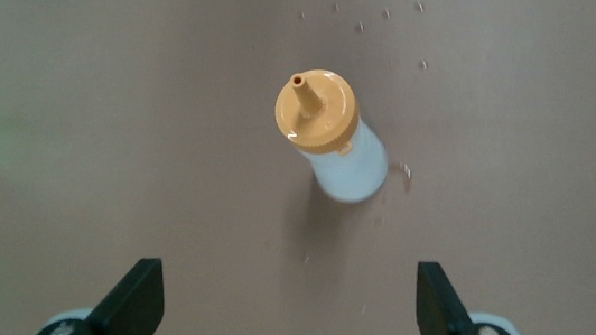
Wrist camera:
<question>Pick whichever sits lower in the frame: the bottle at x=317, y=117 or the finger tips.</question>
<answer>the finger tips</answer>
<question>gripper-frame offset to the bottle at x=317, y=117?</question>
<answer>right 9 mm; up 44 mm; forward 114 mm</answer>
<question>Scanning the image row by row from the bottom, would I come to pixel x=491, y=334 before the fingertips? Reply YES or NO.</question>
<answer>YES</answer>
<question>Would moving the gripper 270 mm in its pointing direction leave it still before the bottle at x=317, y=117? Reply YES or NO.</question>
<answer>NO</answer>
